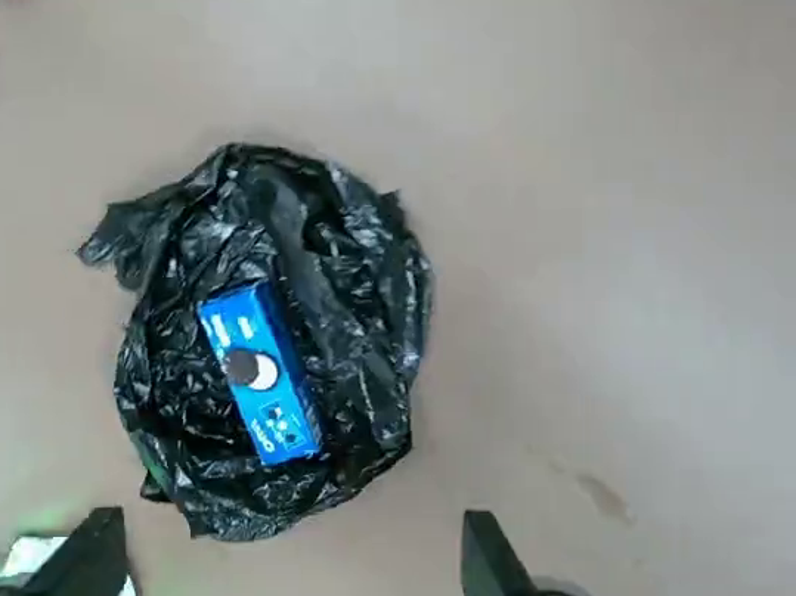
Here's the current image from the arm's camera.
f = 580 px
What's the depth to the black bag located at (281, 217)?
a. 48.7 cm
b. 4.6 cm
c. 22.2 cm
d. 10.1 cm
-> a
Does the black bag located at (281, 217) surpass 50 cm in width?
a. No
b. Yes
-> a
